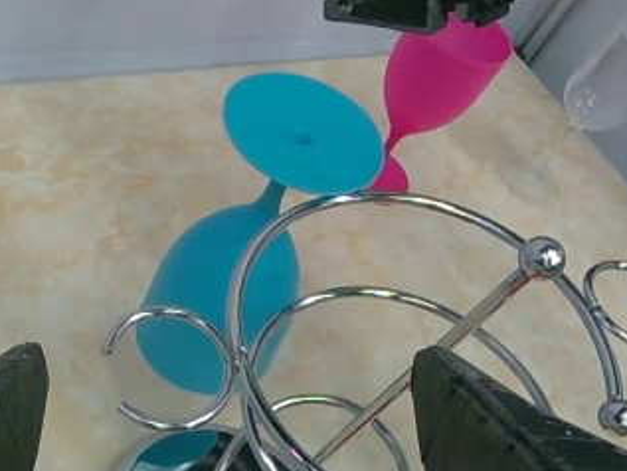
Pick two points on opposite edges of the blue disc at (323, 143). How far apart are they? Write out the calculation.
True span: about 7.5 cm
Edges: (227, 95), (379, 172)
Span in the image = sqrt((379 - 227)^2 + (172 - 95)^2) = 170 px
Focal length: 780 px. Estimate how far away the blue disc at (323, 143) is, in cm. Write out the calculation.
Depth = focal length * true span / span in the image = 780 * 7.5 / 170 = 34.4 cm
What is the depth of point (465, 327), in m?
0.266
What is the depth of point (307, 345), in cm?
57.4
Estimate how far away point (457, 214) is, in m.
0.328
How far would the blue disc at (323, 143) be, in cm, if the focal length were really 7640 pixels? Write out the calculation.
Depth = focal length * true span / span in the image = 7640 * 7.5 / 170 = 337.1 cm
